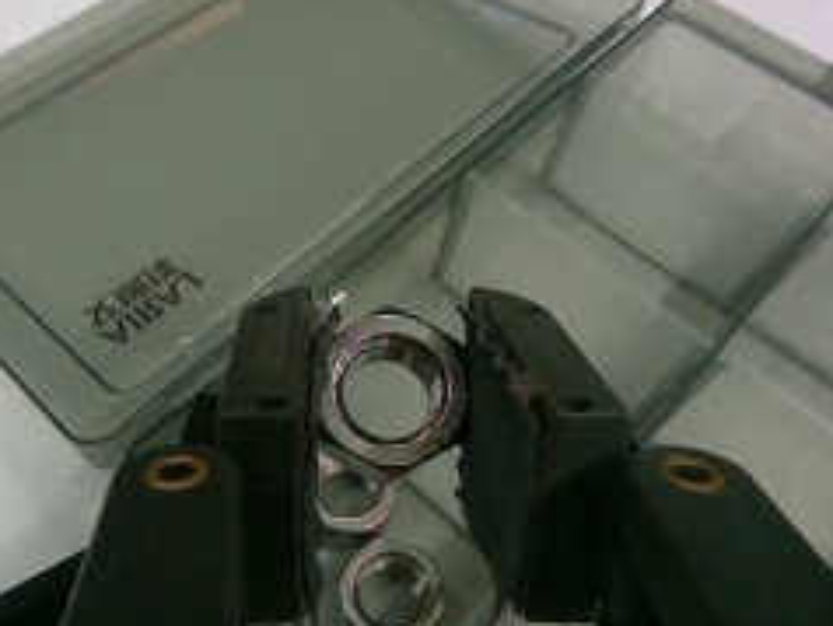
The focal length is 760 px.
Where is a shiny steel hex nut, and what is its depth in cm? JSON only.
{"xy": [393, 561], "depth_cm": 16.0}
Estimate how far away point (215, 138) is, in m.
0.225
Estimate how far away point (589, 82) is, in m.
0.191
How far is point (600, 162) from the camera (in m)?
0.203
